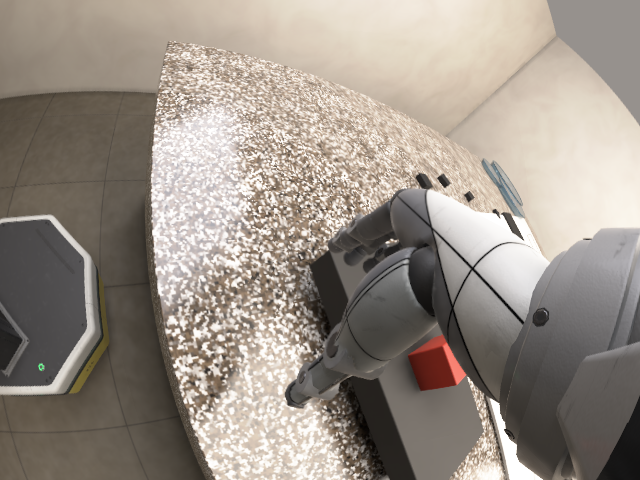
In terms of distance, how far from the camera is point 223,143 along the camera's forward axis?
0.418 metres

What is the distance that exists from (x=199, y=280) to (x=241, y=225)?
10.3cm

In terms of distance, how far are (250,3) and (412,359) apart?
1690mm

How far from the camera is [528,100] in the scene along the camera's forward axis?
77.88 inches

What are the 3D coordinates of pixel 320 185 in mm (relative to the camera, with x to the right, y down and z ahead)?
(1, -103, 497)

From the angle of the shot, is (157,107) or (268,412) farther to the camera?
(157,107)

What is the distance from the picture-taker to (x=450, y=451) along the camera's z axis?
252 mm

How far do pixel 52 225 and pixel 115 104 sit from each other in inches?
40.21

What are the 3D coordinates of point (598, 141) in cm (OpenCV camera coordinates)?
(269.8, -95.4, 144.0)

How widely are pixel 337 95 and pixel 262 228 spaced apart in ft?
2.054

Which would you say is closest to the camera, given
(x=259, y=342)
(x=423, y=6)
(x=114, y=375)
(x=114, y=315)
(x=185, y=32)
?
(x=259, y=342)

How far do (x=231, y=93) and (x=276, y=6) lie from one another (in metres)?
1.163

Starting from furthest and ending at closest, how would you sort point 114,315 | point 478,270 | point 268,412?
point 114,315
point 268,412
point 478,270

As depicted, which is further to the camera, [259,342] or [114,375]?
[114,375]

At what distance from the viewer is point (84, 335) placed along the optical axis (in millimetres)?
471

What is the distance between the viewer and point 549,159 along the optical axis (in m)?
1.923

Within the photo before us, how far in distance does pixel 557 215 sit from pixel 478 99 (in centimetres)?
152.6

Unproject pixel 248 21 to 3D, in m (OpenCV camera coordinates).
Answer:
(-0.407, -1.244, 1.128)

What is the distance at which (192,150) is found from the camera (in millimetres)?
375

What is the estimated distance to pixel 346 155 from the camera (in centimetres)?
60.6

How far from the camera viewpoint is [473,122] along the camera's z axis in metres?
2.563

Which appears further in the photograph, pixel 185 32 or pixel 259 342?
pixel 185 32

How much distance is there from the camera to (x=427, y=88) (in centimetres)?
206.4
